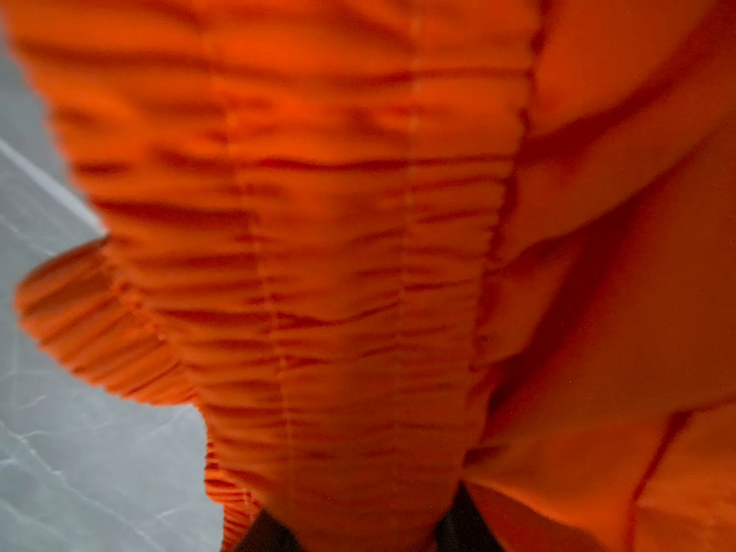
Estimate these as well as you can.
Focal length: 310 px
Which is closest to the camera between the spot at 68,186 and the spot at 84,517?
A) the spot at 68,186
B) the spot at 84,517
A)
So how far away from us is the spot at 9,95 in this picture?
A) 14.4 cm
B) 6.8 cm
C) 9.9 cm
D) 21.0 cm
B)
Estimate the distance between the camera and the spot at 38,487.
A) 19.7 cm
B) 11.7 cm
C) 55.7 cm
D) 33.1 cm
B)
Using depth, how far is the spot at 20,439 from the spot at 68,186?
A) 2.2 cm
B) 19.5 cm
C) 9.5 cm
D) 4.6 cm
C)
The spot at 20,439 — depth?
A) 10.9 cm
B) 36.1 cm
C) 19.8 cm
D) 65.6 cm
A)
